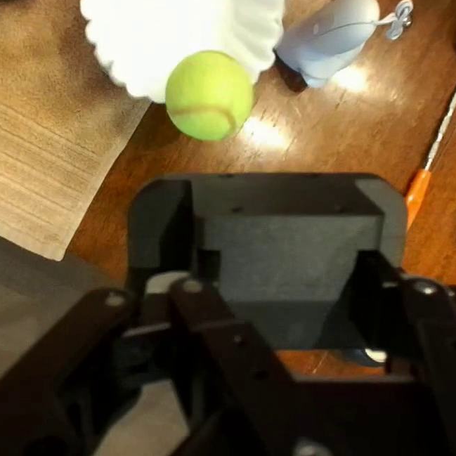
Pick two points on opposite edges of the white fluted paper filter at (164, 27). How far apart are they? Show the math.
Real span: about 14.5 cm
Edge pixels: (86, 27), (282, 27)
Span in pixels = 282 - 86 = 196 px
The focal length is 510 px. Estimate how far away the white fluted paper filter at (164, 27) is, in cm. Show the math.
Depth = focal length * real span / span in pixels = 510 * 14.5 / 196 = 37.7 cm
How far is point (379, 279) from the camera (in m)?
0.134
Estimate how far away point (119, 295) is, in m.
0.118
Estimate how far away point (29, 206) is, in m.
0.476
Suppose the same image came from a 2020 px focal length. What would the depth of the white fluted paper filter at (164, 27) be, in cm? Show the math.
Depth = focal length * real span / span in pixels = 2020 * 14.5 / 196 = 149.4 cm
